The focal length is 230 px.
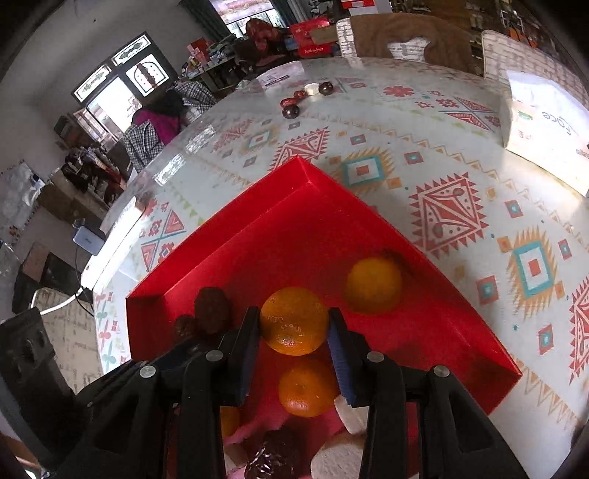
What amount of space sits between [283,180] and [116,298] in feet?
0.980

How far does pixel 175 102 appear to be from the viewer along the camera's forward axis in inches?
28.47

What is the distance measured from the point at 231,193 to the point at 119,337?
246 millimetres

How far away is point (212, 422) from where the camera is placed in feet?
0.154

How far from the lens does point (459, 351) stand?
0.099m

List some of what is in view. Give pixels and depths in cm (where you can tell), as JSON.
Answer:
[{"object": "white box", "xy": [545, 125]}, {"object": "red box", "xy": [257, 225], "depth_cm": 20.9}, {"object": "orange", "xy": [295, 320], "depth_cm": 9.9}]

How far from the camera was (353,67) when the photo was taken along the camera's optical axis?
14.38 inches

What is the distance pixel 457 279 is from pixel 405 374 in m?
0.093

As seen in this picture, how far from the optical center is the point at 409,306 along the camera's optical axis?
0.126 metres

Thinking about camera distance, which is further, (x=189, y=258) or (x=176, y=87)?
(x=176, y=87)

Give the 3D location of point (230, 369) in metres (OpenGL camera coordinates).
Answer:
(-0.022, -0.041, -0.072)

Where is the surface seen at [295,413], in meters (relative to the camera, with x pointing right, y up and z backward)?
(0.002, -0.088, -0.103)

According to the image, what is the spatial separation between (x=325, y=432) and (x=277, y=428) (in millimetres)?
32

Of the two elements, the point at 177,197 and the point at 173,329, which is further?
the point at 177,197

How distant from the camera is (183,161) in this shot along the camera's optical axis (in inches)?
15.36

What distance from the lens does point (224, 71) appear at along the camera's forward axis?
2607 mm

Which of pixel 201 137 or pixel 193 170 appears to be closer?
pixel 193 170

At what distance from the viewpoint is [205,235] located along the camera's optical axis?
197 millimetres
